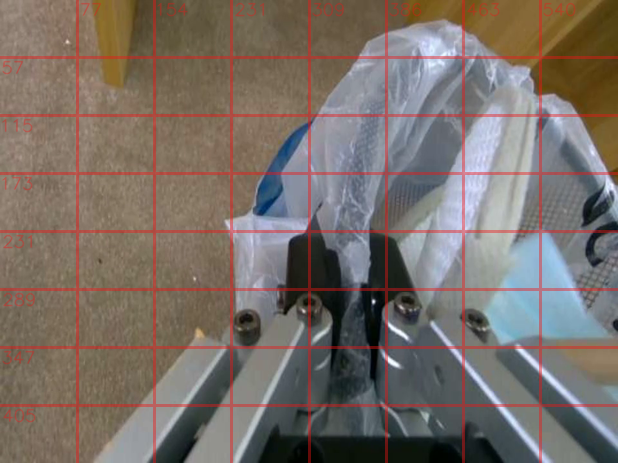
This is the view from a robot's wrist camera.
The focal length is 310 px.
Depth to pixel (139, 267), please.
about 40.7 cm
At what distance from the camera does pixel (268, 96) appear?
about 56.9 cm
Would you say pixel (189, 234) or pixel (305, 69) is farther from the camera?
pixel (305, 69)
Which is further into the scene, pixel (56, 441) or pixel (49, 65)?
pixel (49, 65)
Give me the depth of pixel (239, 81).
about 55.6 cm
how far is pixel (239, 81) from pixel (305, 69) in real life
about 14.2 cm
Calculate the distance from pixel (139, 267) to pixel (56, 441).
about 16.1 cm
